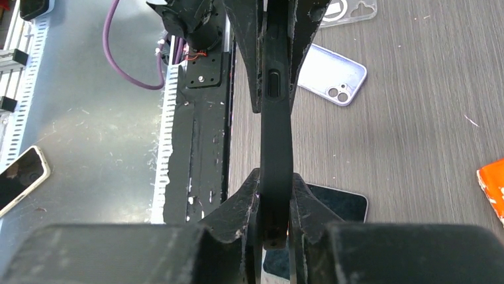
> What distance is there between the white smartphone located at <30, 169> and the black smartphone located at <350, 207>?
approx. 0.617 metres
